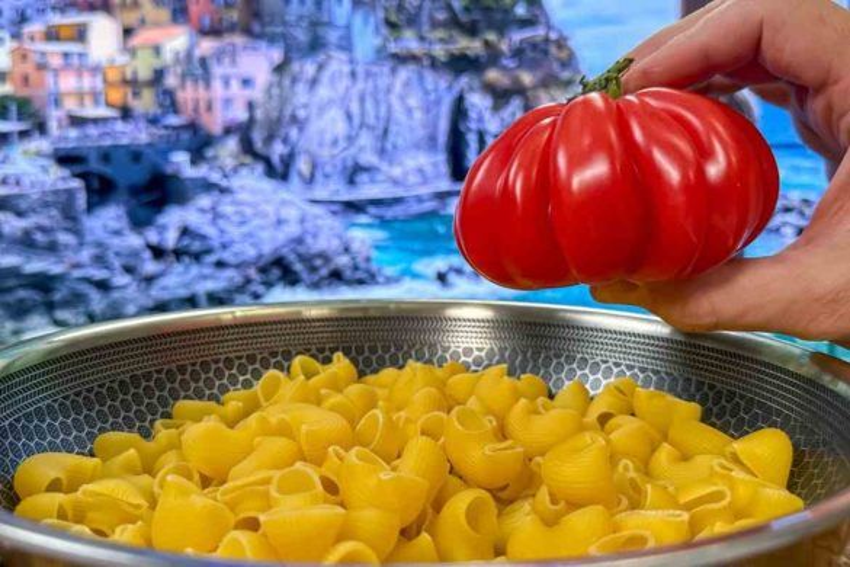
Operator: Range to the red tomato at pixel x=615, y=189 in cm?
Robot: 44.0 centimeters
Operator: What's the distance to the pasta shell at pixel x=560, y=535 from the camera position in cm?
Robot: 41.3 centimeters
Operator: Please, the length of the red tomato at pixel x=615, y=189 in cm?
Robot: 9.7 centimeters
